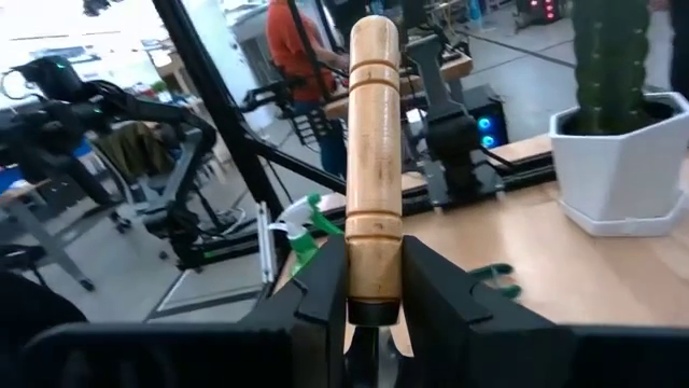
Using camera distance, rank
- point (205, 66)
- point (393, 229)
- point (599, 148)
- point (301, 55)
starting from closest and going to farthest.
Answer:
1. point (393, 229)
2. point (599, 148)
3. point (205, 66)
4. point (301, 55)

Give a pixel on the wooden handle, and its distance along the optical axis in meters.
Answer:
[375, 162], 0.105 meters

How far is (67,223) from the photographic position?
356.0cm

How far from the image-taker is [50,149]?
0.537 meters

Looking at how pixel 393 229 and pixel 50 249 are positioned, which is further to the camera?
pixel 50 249

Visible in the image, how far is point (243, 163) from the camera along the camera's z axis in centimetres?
64.0

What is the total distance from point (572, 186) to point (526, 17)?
239.56 inches

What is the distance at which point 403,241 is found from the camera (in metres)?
0.101

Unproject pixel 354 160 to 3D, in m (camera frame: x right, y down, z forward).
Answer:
(0.004, -0.010, 0.108)

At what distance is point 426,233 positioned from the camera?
1.916 feet

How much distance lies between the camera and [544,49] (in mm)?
4207

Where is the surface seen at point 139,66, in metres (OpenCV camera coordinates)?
(-2.801, -1.734, 4.784)

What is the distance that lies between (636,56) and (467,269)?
11.99 inches

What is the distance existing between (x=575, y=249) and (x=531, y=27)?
239.91 inches

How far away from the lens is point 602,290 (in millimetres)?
375

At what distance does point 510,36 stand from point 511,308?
20.456 feet

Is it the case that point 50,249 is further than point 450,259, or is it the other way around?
point 50,249

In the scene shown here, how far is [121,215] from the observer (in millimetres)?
4061
